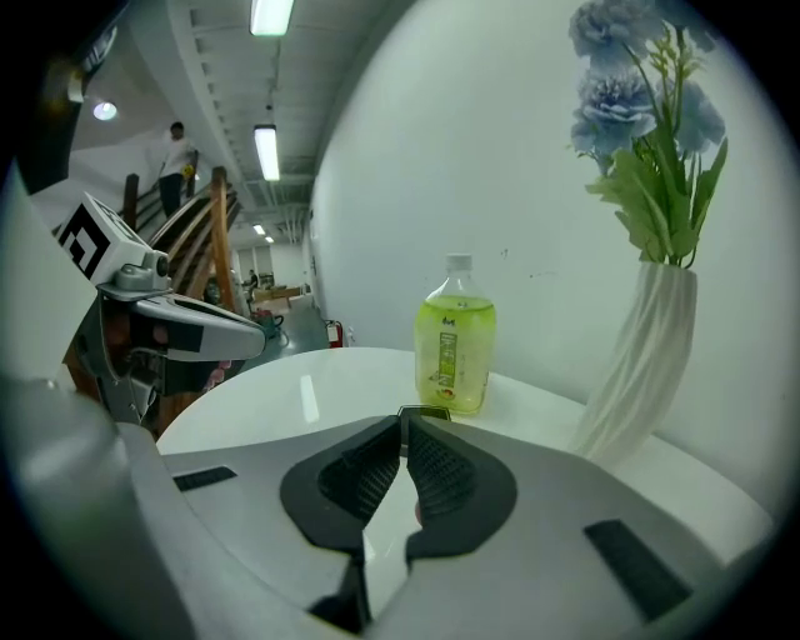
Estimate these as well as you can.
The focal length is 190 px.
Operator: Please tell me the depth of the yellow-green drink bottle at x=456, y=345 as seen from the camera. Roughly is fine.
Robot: Approx. 20 centimetres
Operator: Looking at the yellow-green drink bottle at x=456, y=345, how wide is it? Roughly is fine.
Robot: Approx. 10 centimetres
